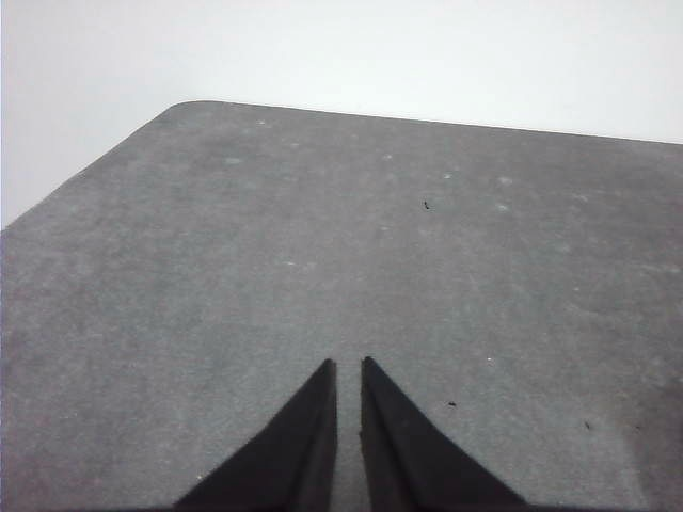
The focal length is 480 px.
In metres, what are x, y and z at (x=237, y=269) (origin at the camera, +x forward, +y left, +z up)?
(0.362, 0.084, -0.009)

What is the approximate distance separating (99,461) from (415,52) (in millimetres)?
608

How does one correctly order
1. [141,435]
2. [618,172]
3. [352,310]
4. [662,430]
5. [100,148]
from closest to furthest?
[141,435] < [662,430] < [352,310] < [618,172] < [100,148]

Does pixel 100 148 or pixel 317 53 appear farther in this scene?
pixel 100 148

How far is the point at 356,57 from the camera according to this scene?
668mm

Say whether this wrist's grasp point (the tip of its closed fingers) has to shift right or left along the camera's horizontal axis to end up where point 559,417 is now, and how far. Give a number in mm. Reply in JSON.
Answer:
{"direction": "right", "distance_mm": 114}

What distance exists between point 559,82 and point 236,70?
1.474 ft

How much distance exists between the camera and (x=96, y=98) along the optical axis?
2.306ft

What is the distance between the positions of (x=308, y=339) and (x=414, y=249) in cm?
14.3

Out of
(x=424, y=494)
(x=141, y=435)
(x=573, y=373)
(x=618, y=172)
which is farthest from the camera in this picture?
(x=618, y=172)

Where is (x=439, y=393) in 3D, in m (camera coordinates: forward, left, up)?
(0.275, -0.051, -0.077)

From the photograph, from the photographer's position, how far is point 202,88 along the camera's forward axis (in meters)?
0.70

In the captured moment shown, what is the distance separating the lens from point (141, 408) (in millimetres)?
253

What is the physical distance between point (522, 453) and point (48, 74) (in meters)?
0.76

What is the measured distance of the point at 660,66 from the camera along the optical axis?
25.58 inches

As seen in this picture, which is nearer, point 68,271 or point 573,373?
point 573,373

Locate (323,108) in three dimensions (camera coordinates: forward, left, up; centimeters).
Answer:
(70.9, 3.8, 21.7)

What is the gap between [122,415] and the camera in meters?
0.25

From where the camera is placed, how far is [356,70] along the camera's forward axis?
0.68m

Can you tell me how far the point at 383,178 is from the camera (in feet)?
1.73

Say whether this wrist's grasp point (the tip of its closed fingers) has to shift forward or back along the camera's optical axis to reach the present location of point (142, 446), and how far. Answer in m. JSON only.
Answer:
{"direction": "forward", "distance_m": 0.111}

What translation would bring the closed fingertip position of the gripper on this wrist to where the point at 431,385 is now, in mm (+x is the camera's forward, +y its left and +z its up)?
(157, -46, -45)

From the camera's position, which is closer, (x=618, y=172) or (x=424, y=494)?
(x=424, y=494)

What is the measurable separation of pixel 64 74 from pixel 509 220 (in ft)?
2.09

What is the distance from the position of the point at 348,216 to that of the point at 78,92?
502 mm

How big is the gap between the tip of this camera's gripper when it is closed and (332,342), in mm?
183

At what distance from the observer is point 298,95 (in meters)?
0.70
